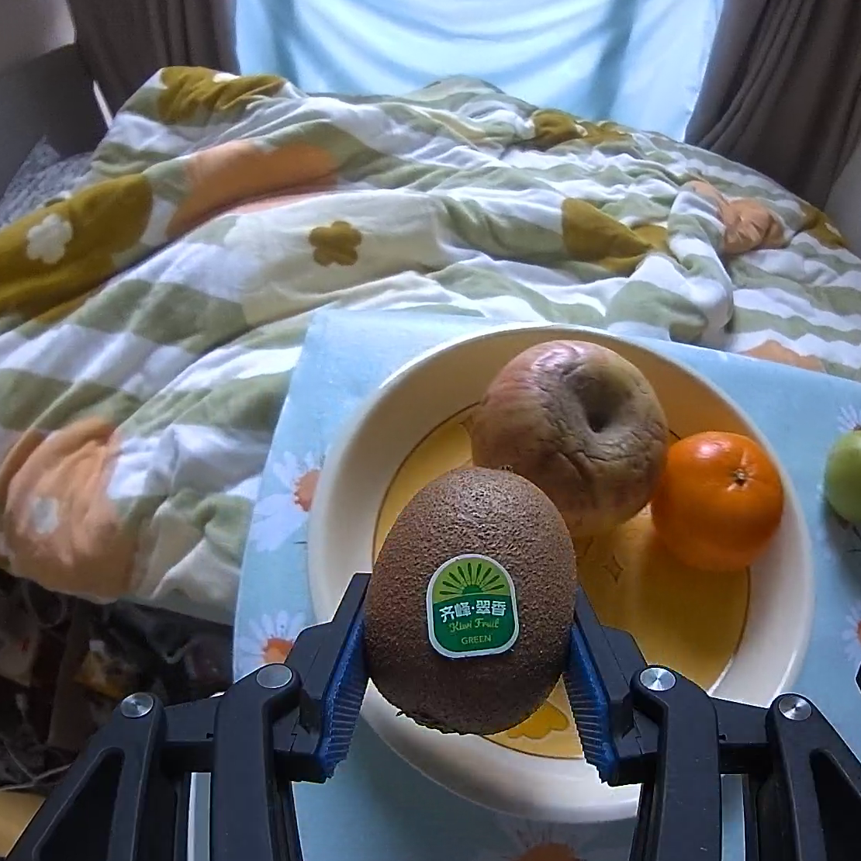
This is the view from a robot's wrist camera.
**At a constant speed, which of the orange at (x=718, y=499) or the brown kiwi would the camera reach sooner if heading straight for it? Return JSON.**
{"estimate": "the brown kiwi"}

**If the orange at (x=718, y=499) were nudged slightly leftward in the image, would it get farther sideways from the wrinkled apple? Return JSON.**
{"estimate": "no"}

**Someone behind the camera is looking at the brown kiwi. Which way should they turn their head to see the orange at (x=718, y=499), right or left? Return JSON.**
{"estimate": "right"}

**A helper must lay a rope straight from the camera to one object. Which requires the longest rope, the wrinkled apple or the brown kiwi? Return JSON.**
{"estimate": "the wrinkled apple"}

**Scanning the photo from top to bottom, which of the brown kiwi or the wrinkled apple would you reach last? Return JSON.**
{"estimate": "the brown kiwi"}

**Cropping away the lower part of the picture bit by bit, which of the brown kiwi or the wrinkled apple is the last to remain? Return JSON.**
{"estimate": "the wrinkled apple"}

